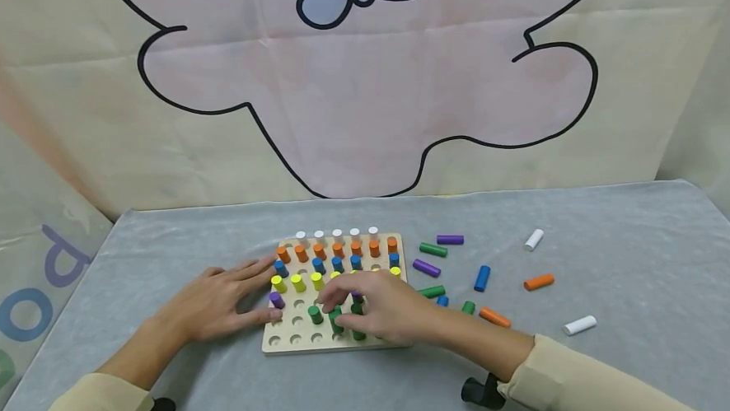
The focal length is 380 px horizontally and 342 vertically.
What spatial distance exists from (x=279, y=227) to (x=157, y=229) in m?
0.212

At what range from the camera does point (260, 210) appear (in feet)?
2.213

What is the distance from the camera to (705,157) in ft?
1.991

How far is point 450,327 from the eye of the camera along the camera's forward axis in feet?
1.168

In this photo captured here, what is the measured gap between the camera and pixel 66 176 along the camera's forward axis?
2.130 feet

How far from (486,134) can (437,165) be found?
93 mm

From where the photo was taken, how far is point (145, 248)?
2.080ft

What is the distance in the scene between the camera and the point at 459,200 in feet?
2.139

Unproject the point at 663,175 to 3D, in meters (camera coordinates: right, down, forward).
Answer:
(0.525, -0.058, 0.648)

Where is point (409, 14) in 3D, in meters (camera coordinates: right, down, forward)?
(0.054, -0.254, 0.461)

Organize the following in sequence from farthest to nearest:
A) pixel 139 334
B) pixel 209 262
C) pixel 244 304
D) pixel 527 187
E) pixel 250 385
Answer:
pixel 527 187
pixel 209 262
pixel 244 304
pixel 250 385
pixel 139 334

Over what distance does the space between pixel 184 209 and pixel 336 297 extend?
0.409 meters

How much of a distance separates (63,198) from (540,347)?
67.4cm

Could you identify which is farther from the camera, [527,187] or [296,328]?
[527,187]

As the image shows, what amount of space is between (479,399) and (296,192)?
17.44 inches

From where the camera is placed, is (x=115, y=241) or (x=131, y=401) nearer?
(x=131, y=401)

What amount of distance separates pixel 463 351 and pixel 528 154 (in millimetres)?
398

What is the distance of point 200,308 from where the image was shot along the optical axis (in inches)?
18.35

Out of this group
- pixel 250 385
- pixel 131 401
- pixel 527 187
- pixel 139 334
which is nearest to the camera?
pixel 131 401

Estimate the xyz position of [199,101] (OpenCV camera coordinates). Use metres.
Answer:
(-0.233, -0.163, 0.556)

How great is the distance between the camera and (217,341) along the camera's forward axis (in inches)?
19.56

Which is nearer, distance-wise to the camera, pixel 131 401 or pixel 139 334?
pixel 131 401

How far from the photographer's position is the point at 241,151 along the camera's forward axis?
618mm
